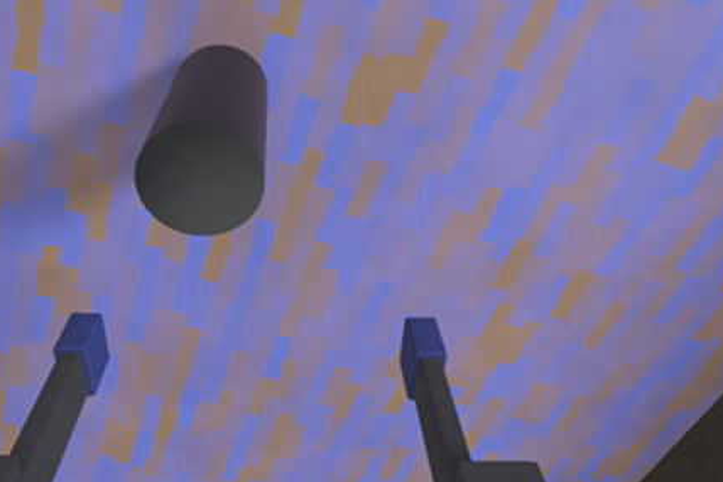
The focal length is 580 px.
- fingers closest to the cylinder at pixel (206, 144) or point (313, 273): cylinder at pixel (206, 144)
- point (139, 354) fingertip range (millimeters): 200
- point (169, 259) left or right of hand: left
